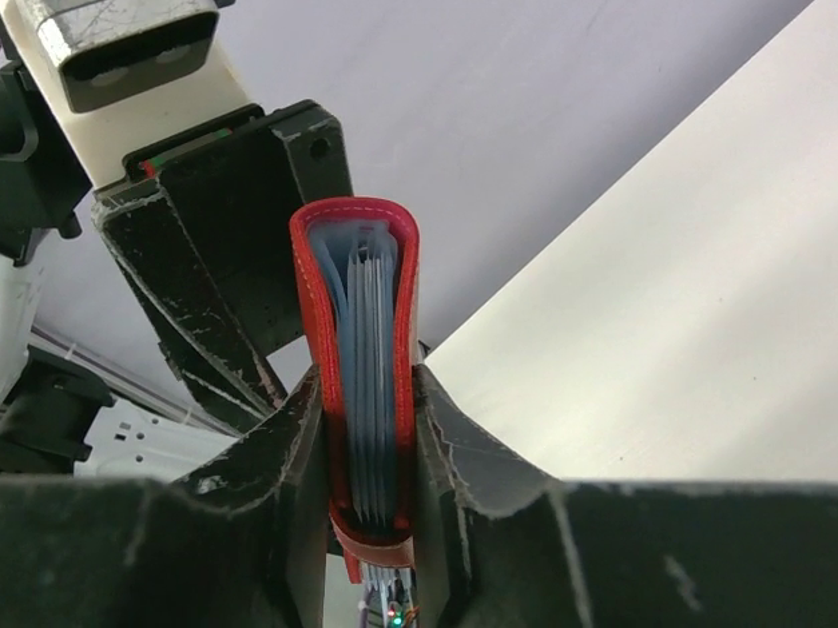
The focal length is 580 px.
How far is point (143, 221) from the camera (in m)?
0.168
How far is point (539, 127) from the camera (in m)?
0.659
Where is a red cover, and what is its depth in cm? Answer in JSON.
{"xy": [385, 551], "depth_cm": 11.9}
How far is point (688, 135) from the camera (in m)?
0.608
